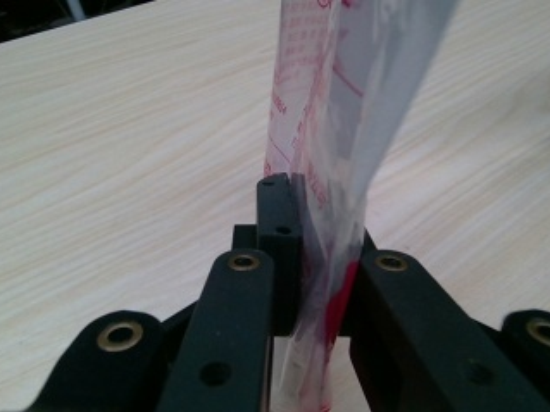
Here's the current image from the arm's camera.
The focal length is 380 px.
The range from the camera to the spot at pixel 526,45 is 32.4 cm.
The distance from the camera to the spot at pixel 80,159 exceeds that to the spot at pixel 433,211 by 3.6 cm.
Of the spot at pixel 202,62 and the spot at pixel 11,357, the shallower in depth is the spot at pixel 11,357.
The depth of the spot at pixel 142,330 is 6.1 cm.
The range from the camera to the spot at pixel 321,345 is 7.8 cm.
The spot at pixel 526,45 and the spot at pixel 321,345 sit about 36.3 cm from each other.
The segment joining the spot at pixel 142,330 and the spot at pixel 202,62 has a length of 29.9 cm.
